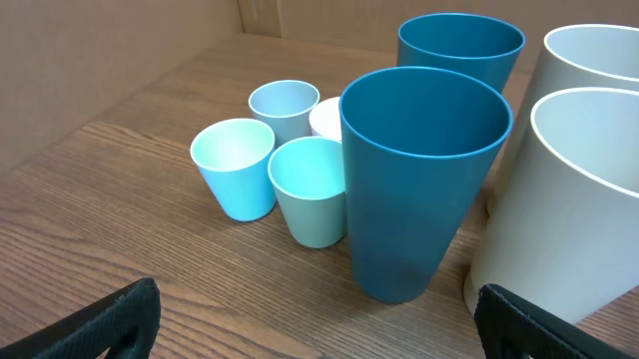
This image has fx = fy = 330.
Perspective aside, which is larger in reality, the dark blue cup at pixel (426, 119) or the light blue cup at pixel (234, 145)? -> The dark blue cup.
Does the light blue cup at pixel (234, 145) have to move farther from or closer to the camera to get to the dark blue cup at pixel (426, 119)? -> Closer.
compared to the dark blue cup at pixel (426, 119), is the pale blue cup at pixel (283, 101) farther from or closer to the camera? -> Farther.
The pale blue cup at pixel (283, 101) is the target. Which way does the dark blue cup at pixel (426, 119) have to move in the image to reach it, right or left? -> Left.
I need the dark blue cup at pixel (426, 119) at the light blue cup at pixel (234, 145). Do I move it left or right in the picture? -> Left.
